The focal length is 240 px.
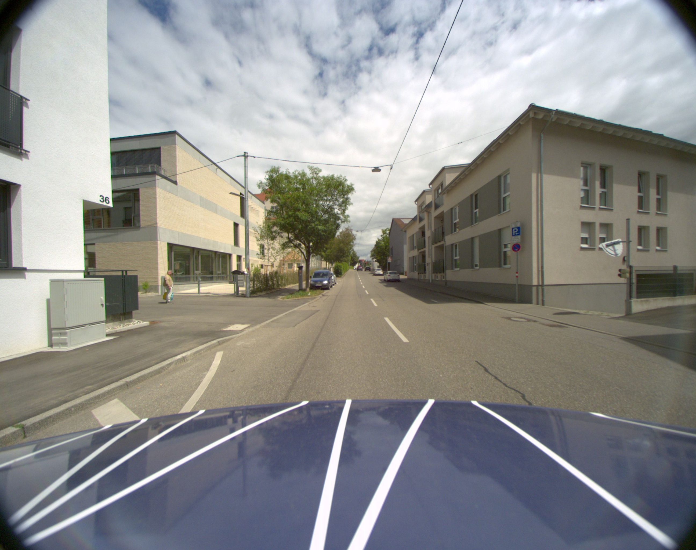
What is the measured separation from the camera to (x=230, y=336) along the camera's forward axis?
672 cm

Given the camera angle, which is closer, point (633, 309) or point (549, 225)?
point (633, 309)

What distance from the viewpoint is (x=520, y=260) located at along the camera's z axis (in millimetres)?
11603

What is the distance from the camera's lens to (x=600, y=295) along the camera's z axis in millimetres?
12082

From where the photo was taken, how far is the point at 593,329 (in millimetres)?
6918

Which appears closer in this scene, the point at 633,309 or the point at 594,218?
the point at 633,309

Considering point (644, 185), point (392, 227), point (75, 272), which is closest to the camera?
point (75, 272)

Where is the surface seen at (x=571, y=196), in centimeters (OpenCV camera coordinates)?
(1040, -377, 1142)

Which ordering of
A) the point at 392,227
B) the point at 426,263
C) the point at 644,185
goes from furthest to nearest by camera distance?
the point at 392,227
the point at 426,263
the point at 644,185

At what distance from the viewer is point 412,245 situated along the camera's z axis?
33290 millimetres

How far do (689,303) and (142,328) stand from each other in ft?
59.9

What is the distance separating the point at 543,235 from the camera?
35.3ft

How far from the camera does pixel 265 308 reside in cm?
1135

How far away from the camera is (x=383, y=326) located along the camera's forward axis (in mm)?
7447

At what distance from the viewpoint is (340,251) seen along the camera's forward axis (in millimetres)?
47087

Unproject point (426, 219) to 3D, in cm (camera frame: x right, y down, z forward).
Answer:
(843, -637, 2657)

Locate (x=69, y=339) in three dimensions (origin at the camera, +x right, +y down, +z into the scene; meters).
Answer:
(-5.60, 1.24, 4.88)

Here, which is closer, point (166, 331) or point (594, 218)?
point (166, 331)

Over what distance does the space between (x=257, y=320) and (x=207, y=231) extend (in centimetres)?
1681

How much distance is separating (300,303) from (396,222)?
4827 cm

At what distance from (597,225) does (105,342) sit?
762 inches

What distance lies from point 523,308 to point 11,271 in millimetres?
15153

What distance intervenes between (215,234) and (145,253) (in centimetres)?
717
